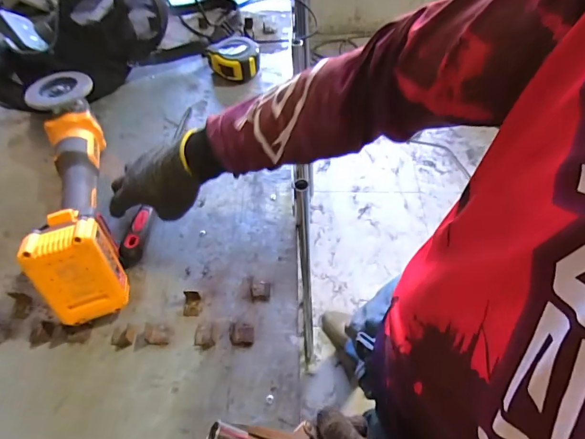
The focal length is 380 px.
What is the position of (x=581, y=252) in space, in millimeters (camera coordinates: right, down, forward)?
(148, 17, 195)

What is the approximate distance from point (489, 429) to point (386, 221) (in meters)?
1.322

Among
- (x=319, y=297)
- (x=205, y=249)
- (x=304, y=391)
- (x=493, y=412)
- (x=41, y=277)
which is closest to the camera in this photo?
(x=493, y=412)

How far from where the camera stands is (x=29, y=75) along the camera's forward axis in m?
0.614

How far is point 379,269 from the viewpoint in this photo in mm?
1395

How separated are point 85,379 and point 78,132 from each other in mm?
340

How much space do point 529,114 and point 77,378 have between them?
0.504 meters

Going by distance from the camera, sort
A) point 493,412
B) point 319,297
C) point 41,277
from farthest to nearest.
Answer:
point 319,297
point 41,277
point 493,412

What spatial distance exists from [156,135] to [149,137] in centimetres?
1.3

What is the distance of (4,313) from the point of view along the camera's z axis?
46.7 cm

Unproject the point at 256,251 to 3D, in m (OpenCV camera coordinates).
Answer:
(-0.048, 0.043, 0.512)

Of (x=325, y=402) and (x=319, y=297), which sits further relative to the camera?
(x=319, y=297)

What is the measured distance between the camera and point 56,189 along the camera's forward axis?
0.564 meters

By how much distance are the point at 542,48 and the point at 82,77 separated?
580mm

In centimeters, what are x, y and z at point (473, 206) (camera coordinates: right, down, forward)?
(14.9, -1.1, 31.4)

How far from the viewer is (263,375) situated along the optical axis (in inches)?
17.12

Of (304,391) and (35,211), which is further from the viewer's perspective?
(304,391)

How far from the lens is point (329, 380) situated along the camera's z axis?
1.232m

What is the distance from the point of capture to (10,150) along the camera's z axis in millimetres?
603

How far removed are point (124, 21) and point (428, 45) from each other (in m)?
0.568

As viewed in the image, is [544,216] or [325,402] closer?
[544,216]

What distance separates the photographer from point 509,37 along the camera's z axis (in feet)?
0.769

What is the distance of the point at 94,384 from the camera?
0.430 m
